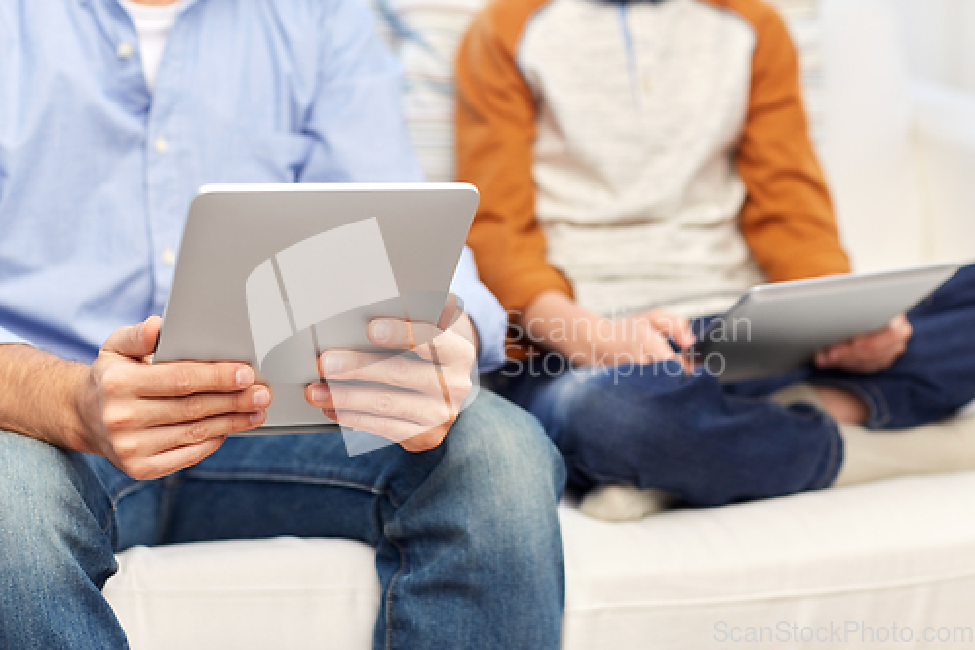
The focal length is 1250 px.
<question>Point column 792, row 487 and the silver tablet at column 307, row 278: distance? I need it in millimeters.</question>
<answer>496 mm</answer>
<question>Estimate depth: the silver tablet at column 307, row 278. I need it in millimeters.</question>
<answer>755 mm</answer>
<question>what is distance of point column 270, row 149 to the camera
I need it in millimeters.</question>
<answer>1039 mm</answer>
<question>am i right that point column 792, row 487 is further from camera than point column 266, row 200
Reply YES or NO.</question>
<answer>YES</answer>
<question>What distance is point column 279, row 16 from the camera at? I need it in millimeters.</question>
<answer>1065 mm</answer>
